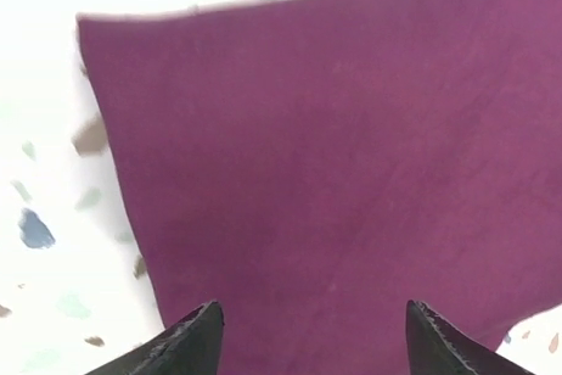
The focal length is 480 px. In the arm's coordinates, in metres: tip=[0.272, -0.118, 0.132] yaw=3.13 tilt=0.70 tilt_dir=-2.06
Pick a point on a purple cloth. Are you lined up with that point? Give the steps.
Purple cloth: pixel (339, 157)
Where the gripper would land if lowered straight down: (257, 243)
Offset right in the image ≈ 0.040 m
Offset up in the image ≈ 0.039 m
Image right, in the arm's axes = (cos(yaw), sin(yaw)) = (cos(3.13), sin(3.13)) = (-1.000, 0.012)
Image up, in the arm's axes = (-sin(yaw), cos(yaw)) = (-0.012, -1.000)
Move = offset right · image right + offset up · image up = 0.040 · (-1.000, 0.012) + 0.039 · (-0.012, -1.000) = (-0.040, -0.039) m
Target = tip + move = (0.272, -0.118) + (-0.040, -0.039) = (0.232, -0.157) m
Length of the move = √((-0.040)² + (-0.039)²) = 0.056 m
Lined up (within 0.02 m)? 0.056 ≥ 0.02, so no
